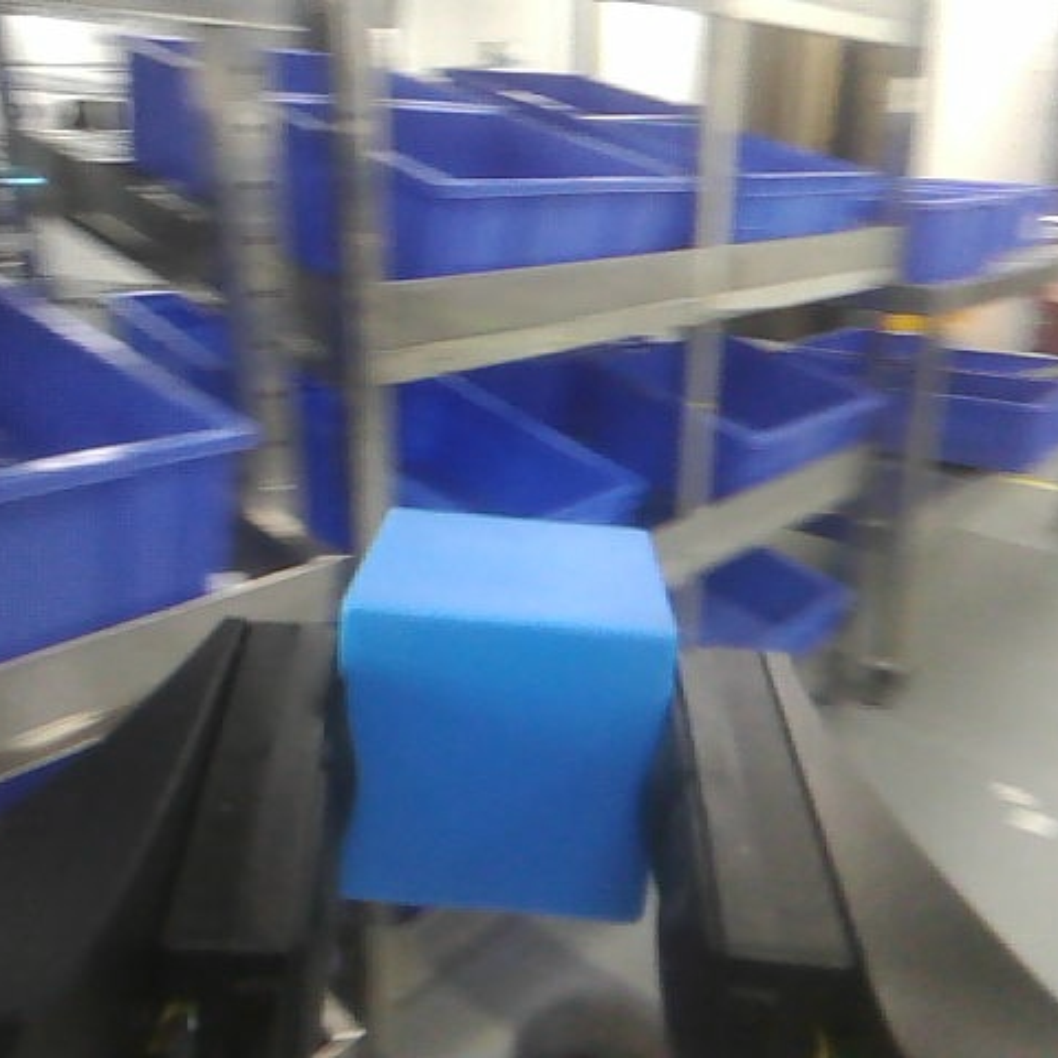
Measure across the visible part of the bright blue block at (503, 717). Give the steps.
Real span ~ 4.3 cm
Opposite edges: (489, 906), (518, 522)
Span in the image = sqrt((518 - 489)**2 + (906 - 522)**2) = 385 px
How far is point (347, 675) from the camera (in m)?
0.11
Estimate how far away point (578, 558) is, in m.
0.12
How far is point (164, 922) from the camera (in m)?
0.07
